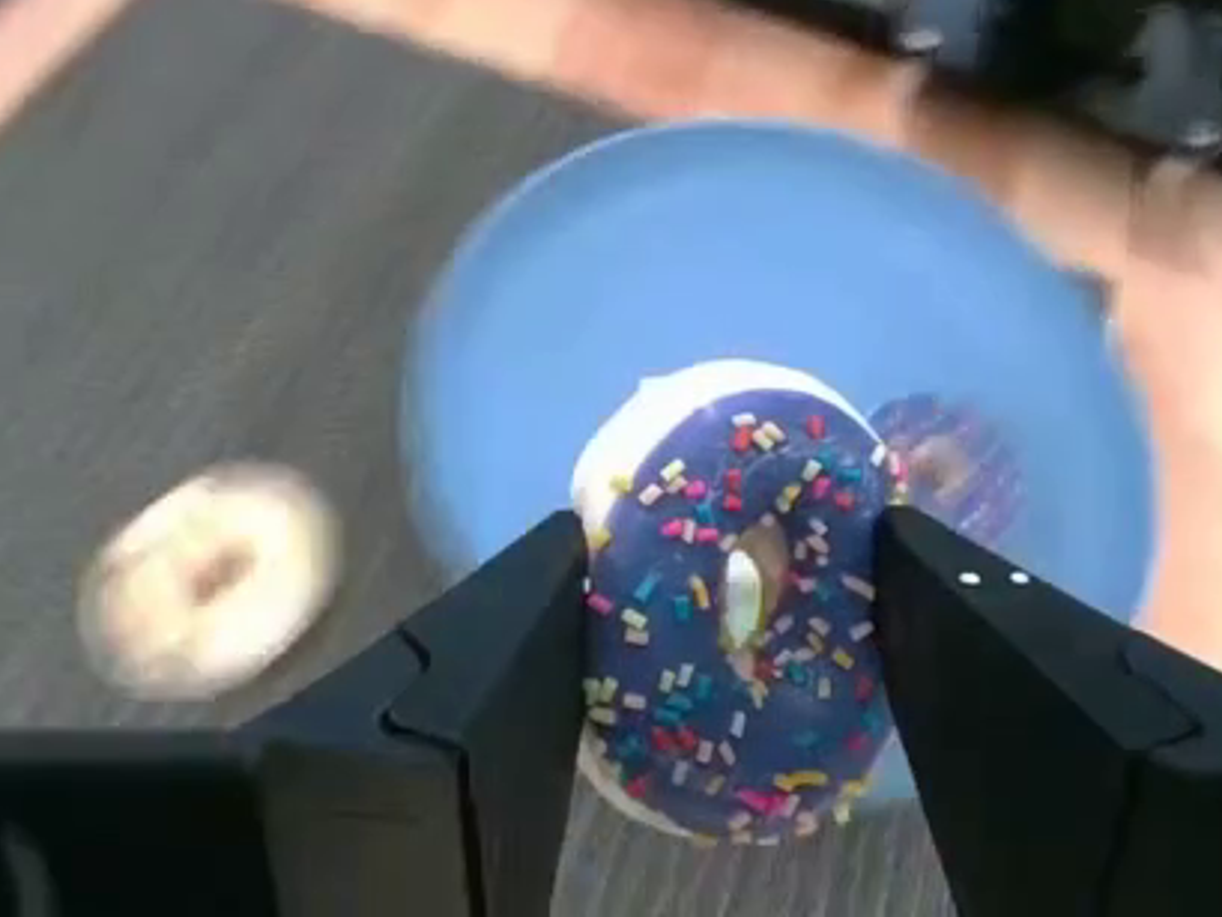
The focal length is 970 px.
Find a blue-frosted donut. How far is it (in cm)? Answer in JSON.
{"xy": [736, 736], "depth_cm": 9.8}
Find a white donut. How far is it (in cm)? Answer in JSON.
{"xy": [210, 577], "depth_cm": 21.8}
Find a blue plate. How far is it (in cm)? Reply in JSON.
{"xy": [715, 240], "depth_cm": 30.3}
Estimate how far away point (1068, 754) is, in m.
0.065
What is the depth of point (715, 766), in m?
0.098
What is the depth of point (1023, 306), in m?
0.297
